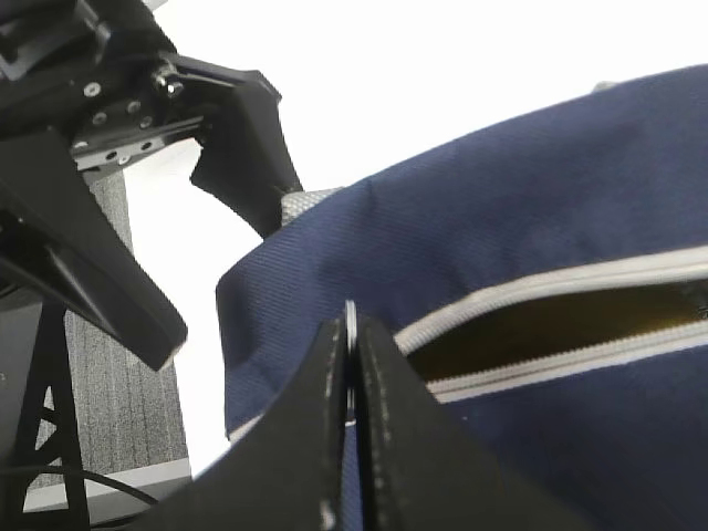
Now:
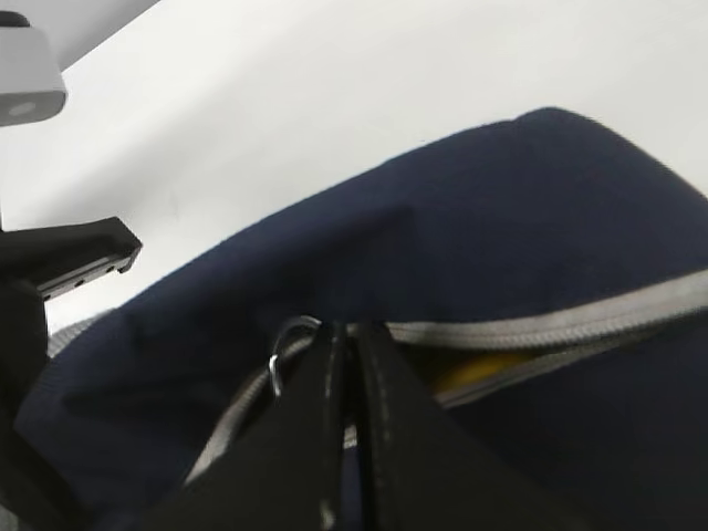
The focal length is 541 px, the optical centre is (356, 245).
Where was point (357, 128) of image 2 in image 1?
[478, 73]
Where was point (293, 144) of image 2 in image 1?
[410, 84]
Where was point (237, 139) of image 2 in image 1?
[353, 76]
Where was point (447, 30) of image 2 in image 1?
out of view
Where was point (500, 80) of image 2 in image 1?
[636, 33]
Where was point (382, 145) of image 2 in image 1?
[502, 92]
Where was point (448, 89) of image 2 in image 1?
[578, 38]
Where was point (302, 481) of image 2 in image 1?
on the gripper
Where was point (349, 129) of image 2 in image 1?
[468, 73]
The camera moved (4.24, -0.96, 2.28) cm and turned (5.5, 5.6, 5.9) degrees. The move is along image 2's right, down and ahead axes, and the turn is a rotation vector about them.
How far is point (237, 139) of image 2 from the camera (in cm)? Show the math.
Match in image 1: (353, 76)
Lens distortion: small
With the camera's turn undone = (353, 76) rotated by (-5.5, -5.6, -5.9) degrees = (286, 134)
Disparity in x = 286 − 237 = 49 px
Pixels from centre = 286 − 356 = -70 px
Depth = (focal length × move right − pixels from centre × move ahead) / disparity = (541 × 4.24 − (-70) × 2.28) / 49 = (2293.84 − (-159.6)) / 49 = 2453.44 / 49 = 50.1 cm
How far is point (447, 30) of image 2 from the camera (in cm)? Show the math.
Match in image 1: out of view, so can't triangulate
Depth by eye ≈ 47.2 cm
